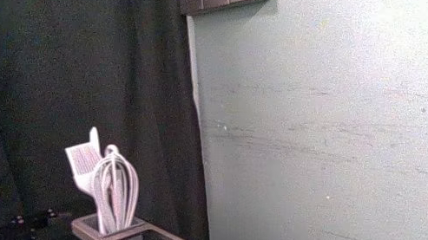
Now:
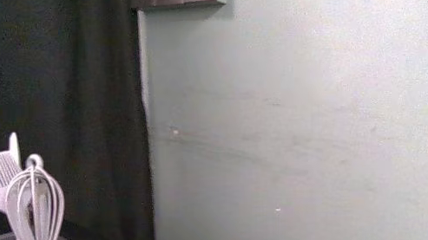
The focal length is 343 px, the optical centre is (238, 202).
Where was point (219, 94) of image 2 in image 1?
[265, 87]
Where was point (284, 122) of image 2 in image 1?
[331, 110]
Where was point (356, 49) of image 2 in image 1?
[402, 31]
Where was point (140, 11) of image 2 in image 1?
[188, 16]
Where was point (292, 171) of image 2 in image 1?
[340, 158]
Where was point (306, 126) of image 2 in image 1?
[354, 112]
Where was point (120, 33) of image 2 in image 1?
[171, 38]
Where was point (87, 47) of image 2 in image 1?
[142, 54]
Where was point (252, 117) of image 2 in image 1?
[298, 107]
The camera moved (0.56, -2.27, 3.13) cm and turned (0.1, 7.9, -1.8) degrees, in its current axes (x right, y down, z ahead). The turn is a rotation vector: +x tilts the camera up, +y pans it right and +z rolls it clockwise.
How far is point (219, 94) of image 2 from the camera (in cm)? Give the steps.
In image 1: (265, 87)
Lens distortion: small
With the camera's turn undone = (265, 87) rotated by (-0.1, -7.9, 1.8) degrees = (221, 88)
Parallax in y = 88 − 94 = -6 px, too small to triangulate
Depth ≈ 80.3 cm
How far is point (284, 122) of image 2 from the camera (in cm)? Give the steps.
In image 1: (331, 110)
Lens distortion: small
With the camera's turn undone = (331, 110) rotated by (-0.1, -7.9, 1.8) degrees = (284, 115)
Parallax in y = 115 − 122 = -7 px, too small to triangulate
Depth ≈ 73.2 cm
